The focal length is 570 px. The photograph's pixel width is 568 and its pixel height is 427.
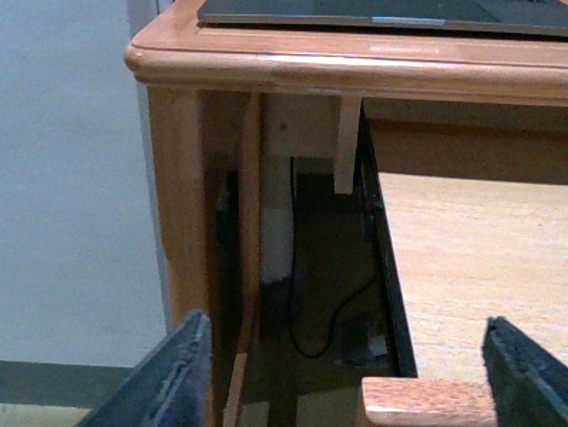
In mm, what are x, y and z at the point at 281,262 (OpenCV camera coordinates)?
(-5, 90, 1038)

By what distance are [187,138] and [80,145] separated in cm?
36.6

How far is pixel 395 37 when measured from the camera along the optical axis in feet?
1.268

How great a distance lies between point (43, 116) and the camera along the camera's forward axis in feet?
2.255

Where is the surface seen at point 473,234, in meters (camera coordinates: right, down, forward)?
(0.110, 0.012, 0.329)

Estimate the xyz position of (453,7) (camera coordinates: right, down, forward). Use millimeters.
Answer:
(128, -156, 427)

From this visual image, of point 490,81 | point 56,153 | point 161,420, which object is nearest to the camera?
point 161,420

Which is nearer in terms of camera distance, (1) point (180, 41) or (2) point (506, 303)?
(2) point (506, 303)

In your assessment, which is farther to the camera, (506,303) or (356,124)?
(356,124)

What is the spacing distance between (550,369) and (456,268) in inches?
8.82

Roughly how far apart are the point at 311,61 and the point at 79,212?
1.659 ft

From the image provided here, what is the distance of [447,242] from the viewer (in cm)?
32.1

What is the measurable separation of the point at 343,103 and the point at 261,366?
755 millimetres

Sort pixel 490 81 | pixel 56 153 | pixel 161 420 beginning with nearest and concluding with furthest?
1. pixel 161 420
2. pixel 490 81
3. pixel 56 153

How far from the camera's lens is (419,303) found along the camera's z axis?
27.4 cm

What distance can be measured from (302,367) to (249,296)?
166 millimetres

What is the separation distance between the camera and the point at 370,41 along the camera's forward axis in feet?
1.246

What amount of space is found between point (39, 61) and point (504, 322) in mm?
672

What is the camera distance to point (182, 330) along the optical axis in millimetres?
93

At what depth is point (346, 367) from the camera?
1044 mm

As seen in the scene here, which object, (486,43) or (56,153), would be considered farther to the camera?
(56,153)

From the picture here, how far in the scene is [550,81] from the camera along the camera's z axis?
0.344 metres

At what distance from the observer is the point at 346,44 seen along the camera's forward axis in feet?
1.221
